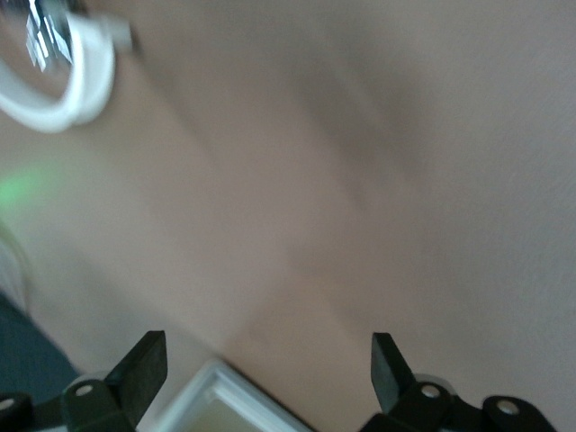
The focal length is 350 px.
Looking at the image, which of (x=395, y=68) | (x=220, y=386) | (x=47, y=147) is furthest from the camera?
(x=220, y=386)

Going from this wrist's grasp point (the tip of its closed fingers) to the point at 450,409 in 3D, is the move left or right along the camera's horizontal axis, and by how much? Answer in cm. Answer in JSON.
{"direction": "right", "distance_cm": 5.6}

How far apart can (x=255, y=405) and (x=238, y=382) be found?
0.102 ft

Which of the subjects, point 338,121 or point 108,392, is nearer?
point 108,392

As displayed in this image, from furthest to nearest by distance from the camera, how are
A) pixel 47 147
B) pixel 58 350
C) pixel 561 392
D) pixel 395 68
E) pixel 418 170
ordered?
pixel 58 350
pixel 47 147
pixel 561 392
pixel 418 170
pixel 395 68

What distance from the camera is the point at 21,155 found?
13.64 inches

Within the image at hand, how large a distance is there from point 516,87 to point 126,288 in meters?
0.404

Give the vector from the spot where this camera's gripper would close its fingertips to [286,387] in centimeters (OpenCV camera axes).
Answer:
(0.6, 11.5, 20.3)

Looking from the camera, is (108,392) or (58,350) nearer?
(108,392)

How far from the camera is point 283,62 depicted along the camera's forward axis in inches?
7.42

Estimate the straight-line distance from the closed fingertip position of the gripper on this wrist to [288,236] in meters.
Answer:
0.103

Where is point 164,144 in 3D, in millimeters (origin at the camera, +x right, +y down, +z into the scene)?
(-94, -56, 257)

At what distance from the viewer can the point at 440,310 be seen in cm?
23.1

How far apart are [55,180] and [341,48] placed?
31.4 centimetres

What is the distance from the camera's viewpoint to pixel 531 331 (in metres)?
0.211

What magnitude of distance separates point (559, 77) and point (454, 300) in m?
0.136

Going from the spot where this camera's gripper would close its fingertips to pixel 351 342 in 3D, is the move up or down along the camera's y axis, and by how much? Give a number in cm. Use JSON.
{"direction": "down", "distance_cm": 3.8}

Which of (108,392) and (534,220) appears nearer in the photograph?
(108,392)

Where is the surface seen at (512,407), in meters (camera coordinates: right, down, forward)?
(0.060, 0.051, 0.094)

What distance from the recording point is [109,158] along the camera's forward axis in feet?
0.958

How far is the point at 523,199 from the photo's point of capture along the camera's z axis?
174 mm

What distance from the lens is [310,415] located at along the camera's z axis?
37.8cm

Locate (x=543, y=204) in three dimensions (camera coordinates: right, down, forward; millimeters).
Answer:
(125, -8, 171)

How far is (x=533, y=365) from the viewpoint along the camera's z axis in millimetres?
223

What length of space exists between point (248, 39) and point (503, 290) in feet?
0.672

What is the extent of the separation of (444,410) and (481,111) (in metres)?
0.131

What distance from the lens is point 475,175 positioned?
6.99 inches
